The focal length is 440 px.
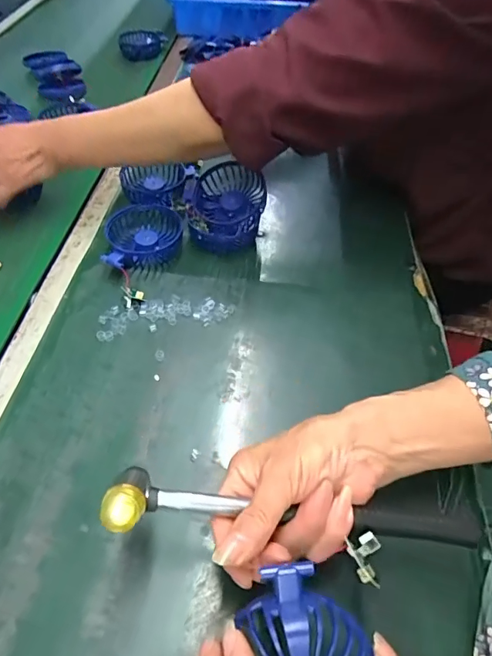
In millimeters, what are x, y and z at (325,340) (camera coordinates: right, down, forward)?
(84, 13, 469)

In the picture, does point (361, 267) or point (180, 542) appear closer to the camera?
point (180, 542)

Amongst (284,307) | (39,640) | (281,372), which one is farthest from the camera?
(284,307)

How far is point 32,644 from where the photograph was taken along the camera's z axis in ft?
0.934

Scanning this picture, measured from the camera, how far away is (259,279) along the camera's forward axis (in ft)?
1.681

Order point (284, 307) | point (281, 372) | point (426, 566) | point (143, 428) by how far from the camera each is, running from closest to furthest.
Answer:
point (426, 566) < point (143, 428) < point (281, 372) < point (284, 307)

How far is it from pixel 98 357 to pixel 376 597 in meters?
0.312

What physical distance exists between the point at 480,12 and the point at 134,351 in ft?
1.477

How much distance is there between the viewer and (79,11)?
1245mm

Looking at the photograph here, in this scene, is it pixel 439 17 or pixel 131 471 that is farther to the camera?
pixel 439 17

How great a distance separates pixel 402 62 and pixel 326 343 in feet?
0.887

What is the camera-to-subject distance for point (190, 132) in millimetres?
464

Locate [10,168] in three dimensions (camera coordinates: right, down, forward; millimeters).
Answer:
(-276, -187, 511)

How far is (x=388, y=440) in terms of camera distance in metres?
0.298

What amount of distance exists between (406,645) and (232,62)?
49.9 centimetres

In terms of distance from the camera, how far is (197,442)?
37.9cm

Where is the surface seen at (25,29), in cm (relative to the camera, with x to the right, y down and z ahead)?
(-63.3, -85.7, 125.0)

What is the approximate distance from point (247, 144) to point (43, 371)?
0.990 ft

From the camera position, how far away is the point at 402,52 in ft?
1.288

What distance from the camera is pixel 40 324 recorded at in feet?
1.514

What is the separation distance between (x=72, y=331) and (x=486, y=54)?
1.556ft

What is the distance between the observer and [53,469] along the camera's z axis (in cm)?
35.8

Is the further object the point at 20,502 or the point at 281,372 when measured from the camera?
the point at 281,372
